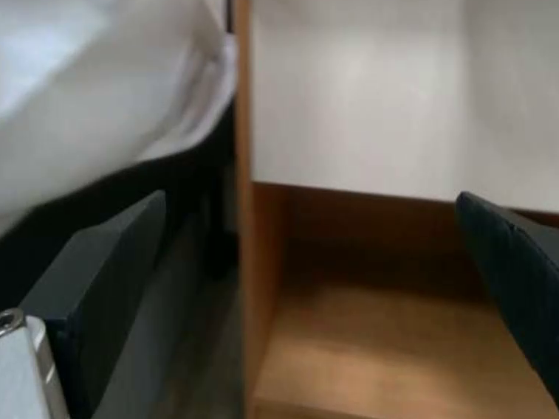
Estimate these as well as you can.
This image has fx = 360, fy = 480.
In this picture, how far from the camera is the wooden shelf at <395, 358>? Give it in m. ~0.487 meters
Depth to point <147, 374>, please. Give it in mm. ~502 millimeters
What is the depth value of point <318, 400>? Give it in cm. ~43.9 centimeters
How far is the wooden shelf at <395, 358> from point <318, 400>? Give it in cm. ~12.0 centimeters
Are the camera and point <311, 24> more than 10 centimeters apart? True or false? True
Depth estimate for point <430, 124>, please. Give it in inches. ~10.8 inches
